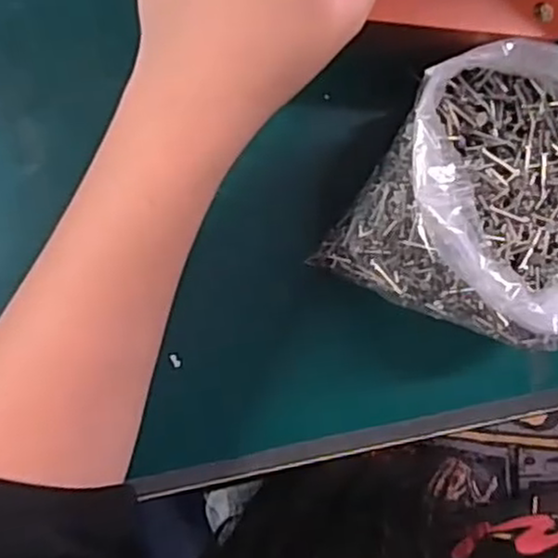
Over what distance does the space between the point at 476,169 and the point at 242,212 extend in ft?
0.38

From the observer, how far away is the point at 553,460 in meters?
0.36

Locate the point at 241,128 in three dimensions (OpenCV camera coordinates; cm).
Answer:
(-1.3, -5.5, 26.8)

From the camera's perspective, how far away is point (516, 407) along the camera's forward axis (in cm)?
35.0

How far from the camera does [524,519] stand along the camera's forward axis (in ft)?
0.87

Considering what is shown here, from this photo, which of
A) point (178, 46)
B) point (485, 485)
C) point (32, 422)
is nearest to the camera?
point (178, 46)

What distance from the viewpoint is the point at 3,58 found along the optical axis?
13.77 inches

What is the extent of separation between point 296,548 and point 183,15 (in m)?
0.19

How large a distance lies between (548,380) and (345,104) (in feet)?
0.54

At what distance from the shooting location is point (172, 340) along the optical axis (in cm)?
35.5

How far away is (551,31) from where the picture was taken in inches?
10.93

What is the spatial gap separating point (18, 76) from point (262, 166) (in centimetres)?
12.0

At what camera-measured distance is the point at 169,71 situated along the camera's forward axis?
25.9 cm

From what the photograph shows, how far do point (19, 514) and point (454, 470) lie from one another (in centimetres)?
19.5

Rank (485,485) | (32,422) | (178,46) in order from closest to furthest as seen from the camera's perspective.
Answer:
1. (178,46)
2. (32,422)
3. (485,485)

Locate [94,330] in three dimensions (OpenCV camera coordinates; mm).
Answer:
(-69, 19, 284)

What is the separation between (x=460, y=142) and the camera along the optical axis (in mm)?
298

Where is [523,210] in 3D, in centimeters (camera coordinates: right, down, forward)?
(10.1, -2.8, 29.6)

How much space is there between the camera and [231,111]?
25.8cm

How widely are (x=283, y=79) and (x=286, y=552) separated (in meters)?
0.17

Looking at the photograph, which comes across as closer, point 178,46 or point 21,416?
point 178,46

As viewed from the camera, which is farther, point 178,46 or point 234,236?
point 234,236
